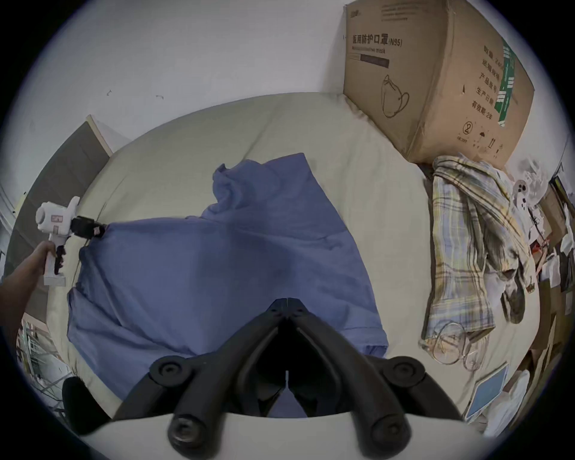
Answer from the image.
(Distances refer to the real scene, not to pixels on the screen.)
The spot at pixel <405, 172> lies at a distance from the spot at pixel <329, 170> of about eighteen centimetres.
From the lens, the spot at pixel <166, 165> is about thirty-seven centimetres away.
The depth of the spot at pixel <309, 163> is thirty-one centimetres.
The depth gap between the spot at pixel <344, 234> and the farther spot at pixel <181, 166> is thirteen centimetres.
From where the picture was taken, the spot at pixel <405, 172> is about thirty centimetres away.
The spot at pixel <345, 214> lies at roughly twenty-four centimetres from the camera.
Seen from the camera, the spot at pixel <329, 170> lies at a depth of thirty centimetres.
